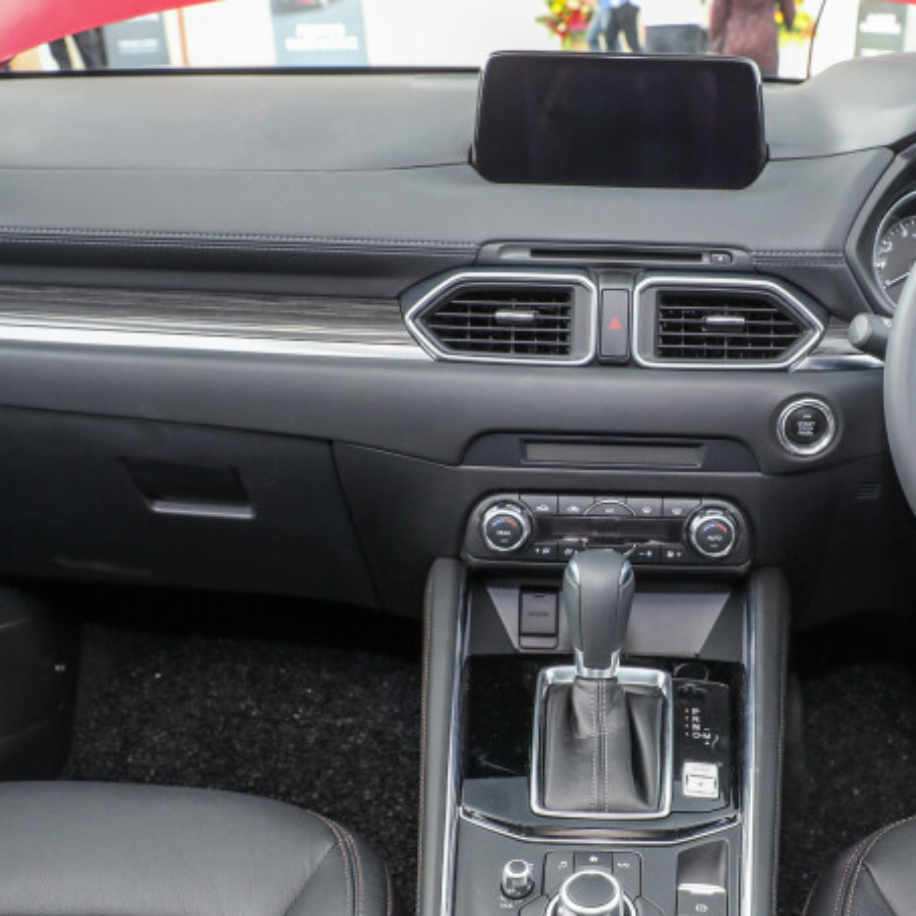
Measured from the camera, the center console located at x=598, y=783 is 4.1ft away.
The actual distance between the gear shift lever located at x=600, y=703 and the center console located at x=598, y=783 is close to 0.2ft.
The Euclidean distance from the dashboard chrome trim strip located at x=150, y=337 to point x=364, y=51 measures 1.1ft.
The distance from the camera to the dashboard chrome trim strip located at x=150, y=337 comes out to 4.2ft.
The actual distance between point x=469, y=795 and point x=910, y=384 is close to 1.5ft.
